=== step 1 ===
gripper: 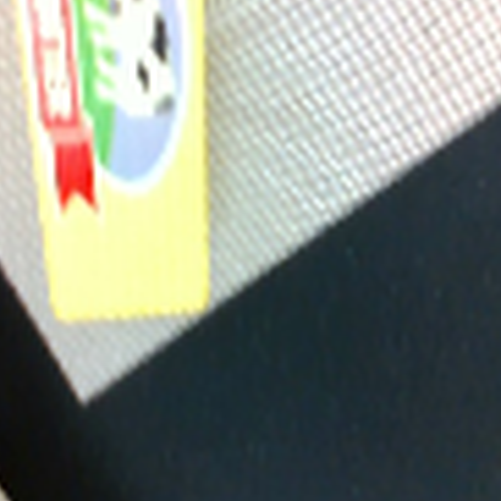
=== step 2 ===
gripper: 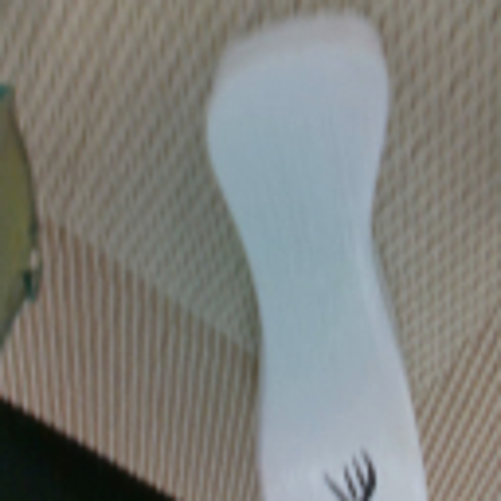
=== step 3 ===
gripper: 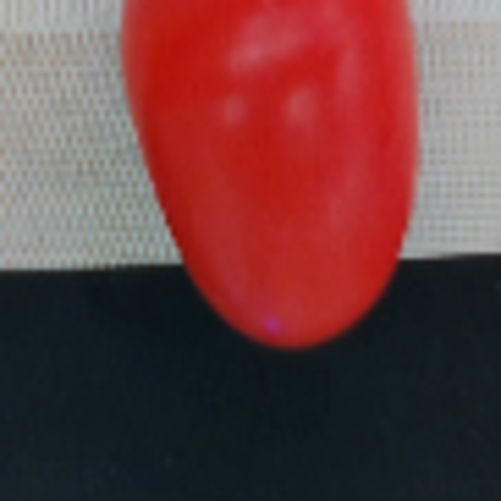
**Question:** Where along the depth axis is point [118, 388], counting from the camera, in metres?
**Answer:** about 0.158 metres

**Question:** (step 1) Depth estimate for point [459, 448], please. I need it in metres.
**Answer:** about 0.174 metres

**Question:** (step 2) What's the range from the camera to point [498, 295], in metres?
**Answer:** about 0.084 metres

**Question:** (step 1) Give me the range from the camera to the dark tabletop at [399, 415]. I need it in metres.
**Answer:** about 0.171 metres

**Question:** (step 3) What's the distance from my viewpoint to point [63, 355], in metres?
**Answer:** about 0.155 metres

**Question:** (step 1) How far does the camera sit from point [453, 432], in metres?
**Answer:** about 0.173 metres

